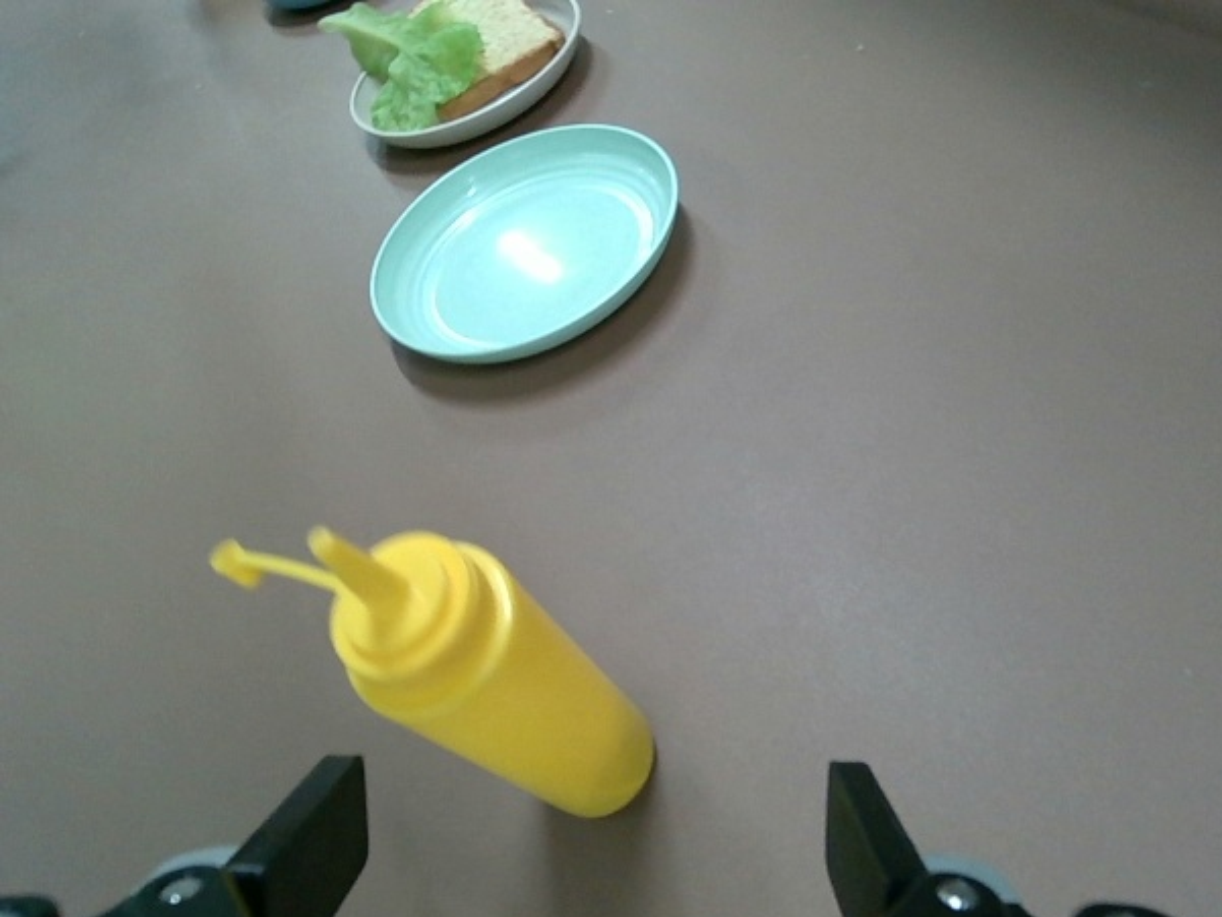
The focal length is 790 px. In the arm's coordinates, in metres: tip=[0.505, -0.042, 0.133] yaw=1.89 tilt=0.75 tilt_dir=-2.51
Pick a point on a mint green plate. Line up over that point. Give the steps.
Mint green plate: at (535, 238)
Spot straight below the gripper: (736, 869)
Error right in the image ≈ -0.098 m
Error up in the image ≈ 0.366 m
Image right, in the arm's axes = (cos(yaw), sin(yaw)) = (cos(1.89), sin(1.89)) = (-0.314, 0.949)
Image up, in the arm's axes = (-sin(yaw), cos(yaw)) = (-0.949, -0.314)
Move = error right · image right + error up · image up = -0.098 · (-0.314, 0.949) + 0.366 · (-0.949, -0.314) = (-0.317, -0.208) m
New position = tip + move = (0.505, -0.042) + (-0.317, -0.208) = (0.188, -0.250) m
Length of the move = √((-0.317)² + (-0.208)²) = 0.379 m
Lined up to begin with (within 0.02 m)? 0.379 ≥ 0.02, so no
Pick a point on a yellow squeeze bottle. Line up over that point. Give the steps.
Yellow squeeze bottle: at (444, 645)
Spot straight below the gripper: (736, 869)
Error right in the image ≈ -0.035 m
Error up in the image ≈ 0.031 m
Image right, in the arm's axes = (cos(yaw), sin(yaw)) = (cos(1.89), sin(1.89)) = (-0.314, 0.949)
Image up, in the arm's axes = (-sin(yaw), cos(yaw)) = (-0.949, -0.314)
Move = error right · image right + error up · image up = -0.035 · (-0.314, 0.949) + 0.031 · (-0.949, -0.314) = (-0.018, -0.043) m
New position = tip + move = (0.505, -0.042) + (-0.018, -0.043) = (0.487, -0.085) m
Length of the move = √((-0.018)² + (-0.043)²) = 0.047 m
Lined up to begin with (within 0.02 m)? 0.047 ≥ 0.02, so no
